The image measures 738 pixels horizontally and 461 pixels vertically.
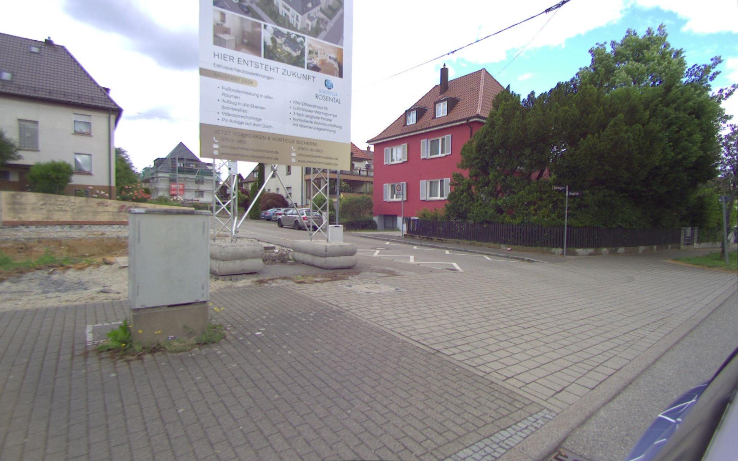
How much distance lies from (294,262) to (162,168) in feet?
236

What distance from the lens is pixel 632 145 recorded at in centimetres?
1409

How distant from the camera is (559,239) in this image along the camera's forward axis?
16.1 meters

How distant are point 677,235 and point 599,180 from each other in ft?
26.3

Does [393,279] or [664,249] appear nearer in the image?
[393,279]

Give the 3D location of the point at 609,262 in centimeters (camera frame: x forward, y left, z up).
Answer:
(1351, -868, -123)

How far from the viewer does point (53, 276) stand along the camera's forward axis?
7.82 meters

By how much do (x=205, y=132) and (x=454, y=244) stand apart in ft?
39.6

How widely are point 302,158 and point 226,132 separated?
1970mm

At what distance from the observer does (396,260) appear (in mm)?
12154

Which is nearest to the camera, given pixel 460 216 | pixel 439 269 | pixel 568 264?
pixel 439 269

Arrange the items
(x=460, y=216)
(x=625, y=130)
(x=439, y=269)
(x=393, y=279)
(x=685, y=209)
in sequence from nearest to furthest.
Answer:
(x=393, y=279), (x=439, y=269), (x=625, y=130), (x=460, y=216), (x=685, y=209)

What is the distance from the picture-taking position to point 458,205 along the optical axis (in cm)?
1881

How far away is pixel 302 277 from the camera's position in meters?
8.09

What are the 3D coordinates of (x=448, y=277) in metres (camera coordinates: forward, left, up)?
(9.19, -2.03, -1.19)

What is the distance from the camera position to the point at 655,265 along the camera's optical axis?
13.1m

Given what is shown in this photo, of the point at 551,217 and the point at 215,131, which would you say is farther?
the point at 551,217

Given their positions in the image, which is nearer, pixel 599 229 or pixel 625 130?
pixel 625 130

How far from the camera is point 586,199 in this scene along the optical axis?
1537 centimetres

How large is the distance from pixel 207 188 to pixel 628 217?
243ft

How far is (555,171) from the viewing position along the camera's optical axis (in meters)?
15.2

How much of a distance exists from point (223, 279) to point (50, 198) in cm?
2390

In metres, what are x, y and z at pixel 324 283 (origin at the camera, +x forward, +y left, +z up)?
(7.55, 0.78, -1.09)
